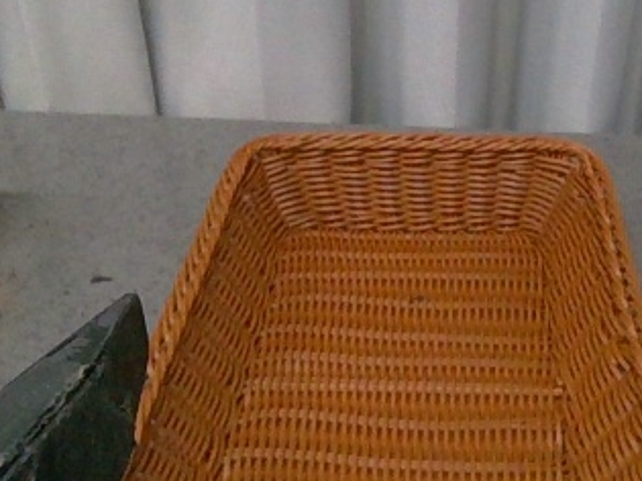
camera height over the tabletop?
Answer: ~34.9 centimetres
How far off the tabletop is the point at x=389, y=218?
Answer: ~2.1 centimetres
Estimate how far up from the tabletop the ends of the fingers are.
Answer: ~27.9 centimetres
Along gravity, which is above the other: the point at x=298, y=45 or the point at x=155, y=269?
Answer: the point at x=298, y=45
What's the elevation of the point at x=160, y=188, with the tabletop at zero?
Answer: ~0.0 centimetres
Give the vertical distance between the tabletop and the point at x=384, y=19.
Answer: ~9.3 centimetres
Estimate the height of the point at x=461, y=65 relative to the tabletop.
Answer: ~5.9 centimetres
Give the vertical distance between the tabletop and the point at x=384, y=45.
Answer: ~6.9 centimetres
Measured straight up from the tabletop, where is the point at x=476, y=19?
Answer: ~9.6 centimetres
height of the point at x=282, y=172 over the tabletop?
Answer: ~5.1 centimetres
